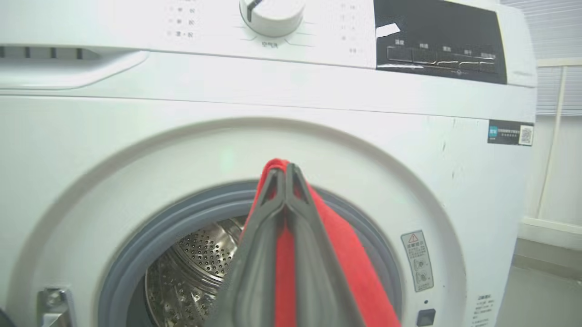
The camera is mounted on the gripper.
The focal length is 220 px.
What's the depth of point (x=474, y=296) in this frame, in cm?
approximately 25.4 centimetres
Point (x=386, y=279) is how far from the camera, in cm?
approximately 25.1 centimetres
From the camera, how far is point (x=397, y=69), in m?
approximately 0.207 metres
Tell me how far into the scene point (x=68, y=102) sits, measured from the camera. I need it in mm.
approximately 172 millimetres
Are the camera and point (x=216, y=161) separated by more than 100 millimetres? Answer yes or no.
yes
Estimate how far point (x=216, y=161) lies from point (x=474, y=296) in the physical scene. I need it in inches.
approximately 13.1 inches
